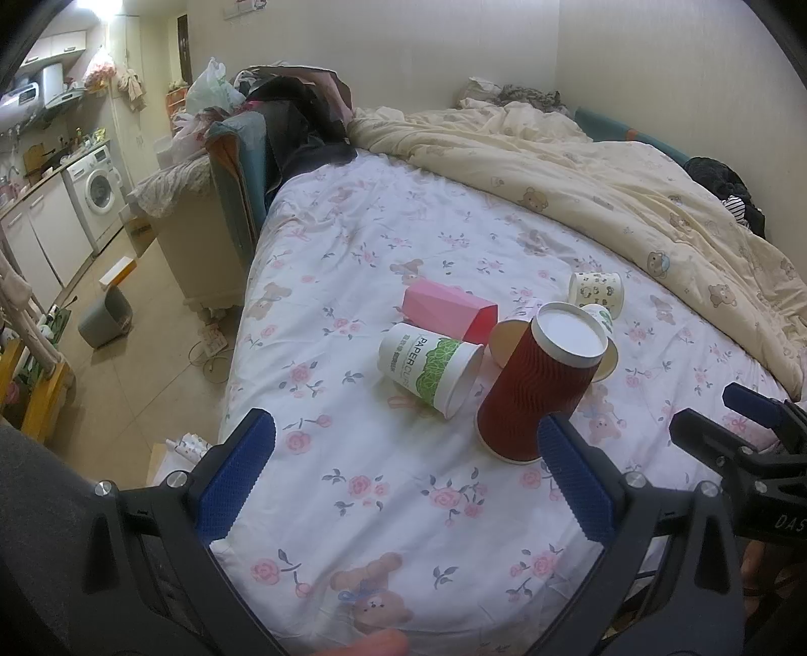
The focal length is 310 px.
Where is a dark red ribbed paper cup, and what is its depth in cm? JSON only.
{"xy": [535, 389], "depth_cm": 20.4}
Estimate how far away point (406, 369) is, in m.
0.266
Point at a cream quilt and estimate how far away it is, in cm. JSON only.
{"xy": [580, 172], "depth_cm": 64.5}
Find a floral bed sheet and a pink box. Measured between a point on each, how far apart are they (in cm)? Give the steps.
Floral bed sheet: at (384, 253), depth ≈ 46.6 cm
Pink box: at (452, 311), depth ≈ 30.7 cm
Offset in the image plane ≈ 12.4 cm
Depth offset = 46.6 - 30.7 = 15.9 cm
Total distance = √(offset in the image plane² + depth offset²) = √(12.4² + 15.9²) = 20.2 cm
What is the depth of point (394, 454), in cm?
24.8
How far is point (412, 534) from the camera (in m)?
0.193
